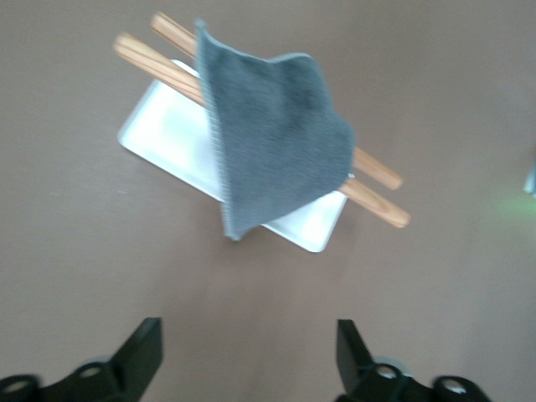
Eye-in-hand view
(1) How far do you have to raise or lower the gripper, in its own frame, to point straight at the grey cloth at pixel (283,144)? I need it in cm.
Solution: up 9.8cm
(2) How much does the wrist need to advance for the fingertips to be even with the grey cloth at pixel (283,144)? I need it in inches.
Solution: 2.5in
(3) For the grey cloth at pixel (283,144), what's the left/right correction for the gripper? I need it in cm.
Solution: right 1.9cm
